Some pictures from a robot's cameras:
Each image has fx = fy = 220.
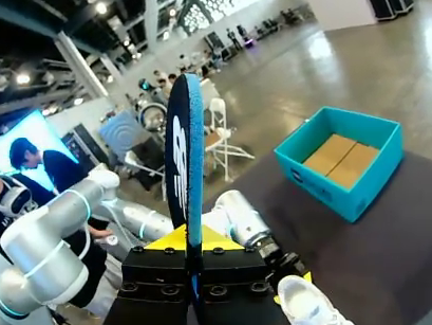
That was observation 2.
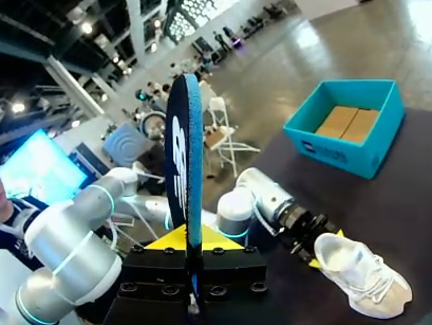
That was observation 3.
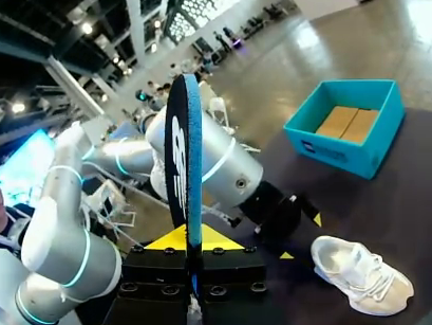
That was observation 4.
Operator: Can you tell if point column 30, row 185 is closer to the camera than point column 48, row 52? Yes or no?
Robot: yes
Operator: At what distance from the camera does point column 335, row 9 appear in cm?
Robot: 412
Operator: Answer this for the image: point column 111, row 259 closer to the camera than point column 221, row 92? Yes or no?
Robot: yes
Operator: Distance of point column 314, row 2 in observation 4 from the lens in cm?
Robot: 433
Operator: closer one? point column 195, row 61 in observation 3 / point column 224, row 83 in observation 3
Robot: point column 224, row 83 in observation 3
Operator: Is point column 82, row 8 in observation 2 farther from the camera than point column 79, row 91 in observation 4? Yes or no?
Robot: no
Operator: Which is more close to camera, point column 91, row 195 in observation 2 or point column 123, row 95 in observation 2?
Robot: point column 91, row 195 in observation 2
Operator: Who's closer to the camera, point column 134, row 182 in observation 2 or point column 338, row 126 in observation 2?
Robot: point column 338, row 126 in observation 2
